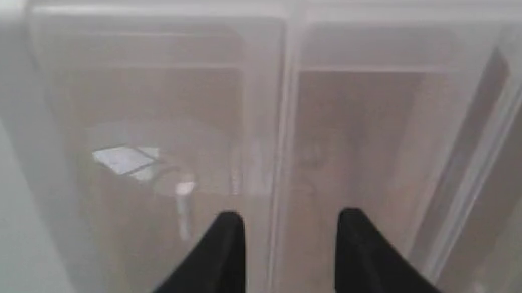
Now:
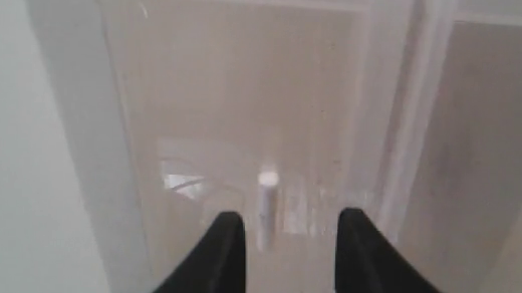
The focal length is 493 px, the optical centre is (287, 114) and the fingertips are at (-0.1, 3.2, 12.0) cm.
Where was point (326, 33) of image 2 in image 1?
[219, 82]
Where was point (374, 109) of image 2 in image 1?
[261, 130]
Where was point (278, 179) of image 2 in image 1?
[193, 185]
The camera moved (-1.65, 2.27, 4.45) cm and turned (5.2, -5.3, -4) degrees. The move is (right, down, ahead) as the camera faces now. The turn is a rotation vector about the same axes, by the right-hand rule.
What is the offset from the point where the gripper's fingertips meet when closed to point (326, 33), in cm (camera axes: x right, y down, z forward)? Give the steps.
In image 1: (219, 82)
Lens distortion: small
With the camera's turn undone = (219, 82) rotated by (-5.2, 5.3, 4) degrees = (266, 124)
Shift in y = 124 - 33 = 91 px
Pixels from centre = 124 - 114 = 10 px
Depth = (focal length * move down - pixels from centre * move ahead) / shift = (493 * 2.27 - 10 * 4.45) / 91 = (1119.11 - 44.5) / 91 = 1074.61 / 91 = 11.8 cm
Right of the camera = (x - centre x) * depth / focal length = (326 - 287) * 11.8 / 493 = 0.9 cm
Down from the camera = (y - centre y) * depth / focal length = (33 - 114) * 11.8 / 493 = -1.9 cm
From the fingertips = (right, down, depth) - fingertips = (0.9, -1.9, 11.8) - (-0.1, 3.2, 12.0) = (1.0, -5.1, -0.2) cm
If I closed now, would that point be between the fingertips? no
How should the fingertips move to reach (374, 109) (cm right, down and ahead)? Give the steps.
In image 1: (261, 130)
Lens distortion: small
With the camera's turn undone = (261, 130) rotated by (-5.2, 5.3, 4) degrees = (304, 175)
Shift in x = 304 - 374 = -70 px
Pixels from centre = 304 - 287 = 17 px
Depth = (focal length * move right - pixels from centre * move ahead) / shift = (493 * (-1.65) - 17 * 4.45) / (-70) = (-813.45 - 75.65) / (-70) = -889.1 / (-70) = 12.7 cm
Right of the camera = (x - centre x) * depth / focal length = (374 - 287) * 12.7 / 493 = 2.2 cm
Down from the camera = (y - centre y) * depth / focal length = (109 - 114) * 12.7 / 493 = -0.1 cm
From the fingertips = (right, down, depth) - fingertips = (2.2, -0.1, 12.7) - (-0.1, 3.2, 12.0) = (2.3, -3.3, 0.7) cm
If I closed now, would that point be between the fingertips? no
